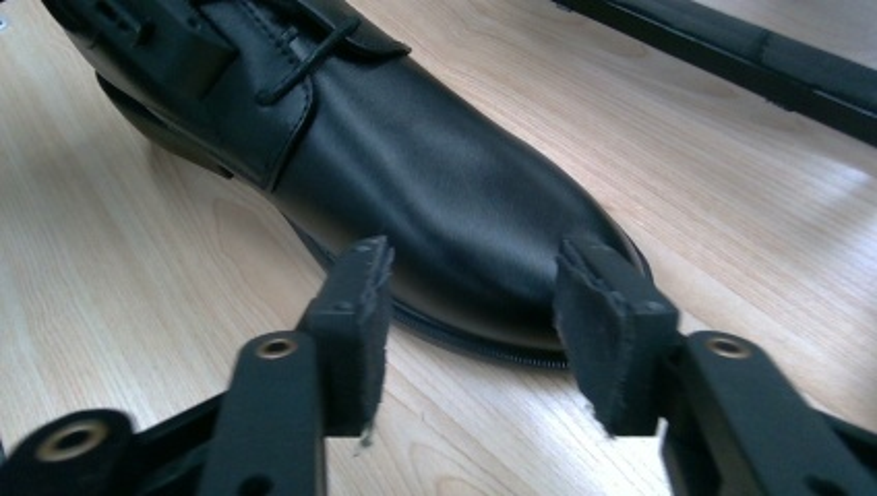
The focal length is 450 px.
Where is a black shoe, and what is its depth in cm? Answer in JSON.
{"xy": [269, 87], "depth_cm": 16.3}
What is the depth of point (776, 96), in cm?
21.4
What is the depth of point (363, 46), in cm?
16.9
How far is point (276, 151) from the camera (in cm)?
16.7
